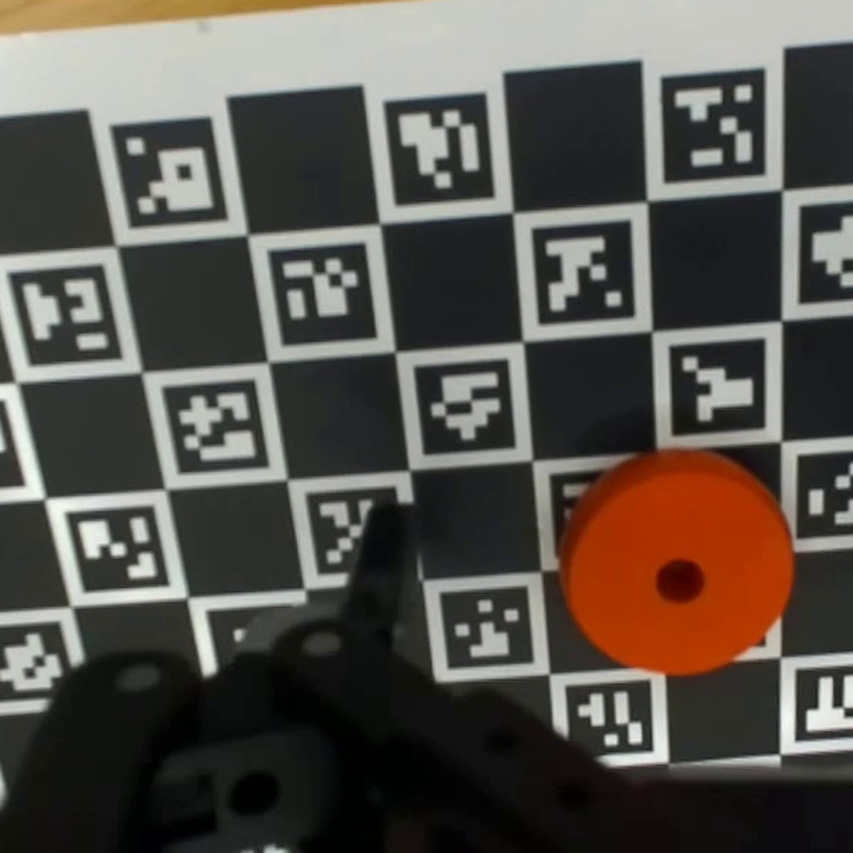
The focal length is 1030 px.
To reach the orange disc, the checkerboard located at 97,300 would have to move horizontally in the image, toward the right.
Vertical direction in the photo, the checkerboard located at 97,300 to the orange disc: down.
